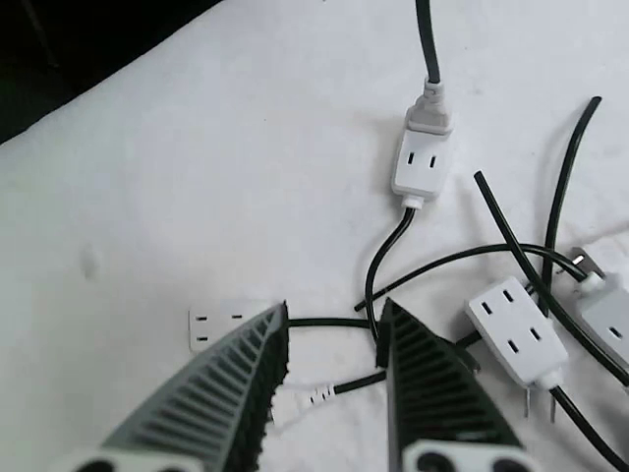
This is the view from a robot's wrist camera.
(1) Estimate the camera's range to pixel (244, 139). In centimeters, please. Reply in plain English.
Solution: Measured from the camera, pixel (244, 139) is 29.2 cm away.
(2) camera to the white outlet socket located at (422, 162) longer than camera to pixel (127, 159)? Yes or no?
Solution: no
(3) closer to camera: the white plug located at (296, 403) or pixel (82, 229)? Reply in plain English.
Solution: Of the white plug located at (296, 403) and pixel (82, 229), the lower depth value goes to the white plug located at (296, 403).
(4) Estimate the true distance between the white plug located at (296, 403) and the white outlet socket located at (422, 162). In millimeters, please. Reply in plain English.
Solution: The distance separating the white plug located at (296, 403) and the white outlet socket located at (422, 162) is roughly 154 mm.
